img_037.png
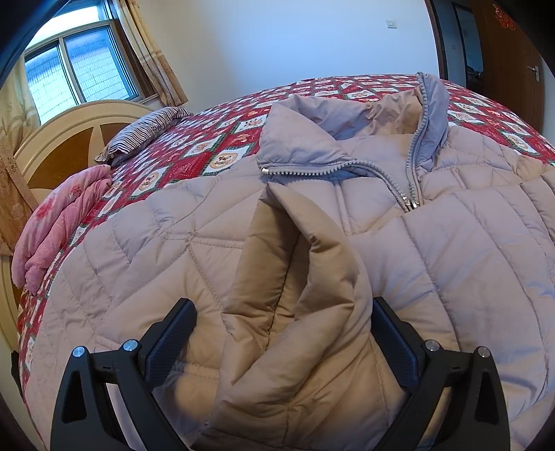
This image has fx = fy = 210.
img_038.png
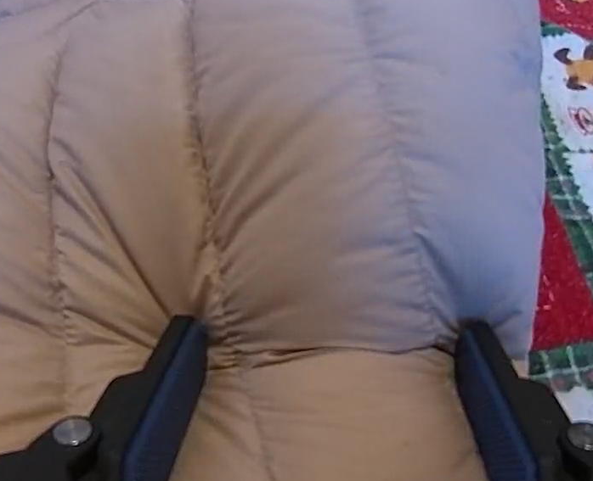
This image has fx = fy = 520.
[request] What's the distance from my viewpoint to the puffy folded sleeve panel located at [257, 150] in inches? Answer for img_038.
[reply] 4.1 inches
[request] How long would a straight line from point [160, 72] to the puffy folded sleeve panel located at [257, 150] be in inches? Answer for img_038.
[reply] 1.6 inches
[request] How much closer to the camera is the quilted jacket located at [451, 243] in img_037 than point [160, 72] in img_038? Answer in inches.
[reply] 1.5 inches
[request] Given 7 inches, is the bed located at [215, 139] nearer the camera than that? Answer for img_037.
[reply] No
